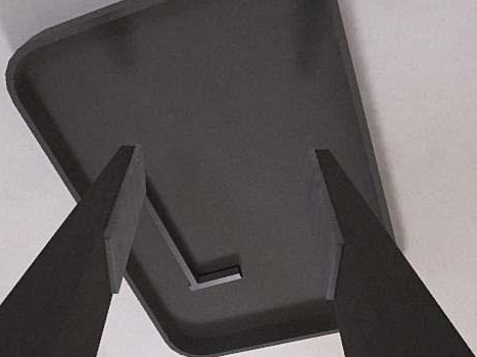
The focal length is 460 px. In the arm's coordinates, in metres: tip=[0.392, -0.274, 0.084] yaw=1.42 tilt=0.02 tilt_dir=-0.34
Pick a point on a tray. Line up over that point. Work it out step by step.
Tray: at (211, 137)
Spot straight below the gripper: (225, 136)
Offset right in the picture ≈ -0.004 m
Offset up in the picture ≈ -0.001 m
Picture right, in the arm's axes = (cos(yaw), sin(yaw)) = (cos(1.42), sin(1.42)) = (0.150, 0.989)
Picture up, in the arm's axes = (-sin(yaw), cos(yaw)) = (-0.989, 0.150)
Move = offset right × picture right + offset up × picture up = -0.004 × (0.150, 0.989) + (-0.001) × (-0.989, 0.150) = (0.000, -0.004) m
New position = tip + move = (0.392, -0.274) + (0.000, -0.004) = (0.392, -0.278) m
Length of the move = √(0.000² + (-0.004)²) = 0.004 m
Lined up already (within 0.02 m)? 0.004 < 0.02, so yes
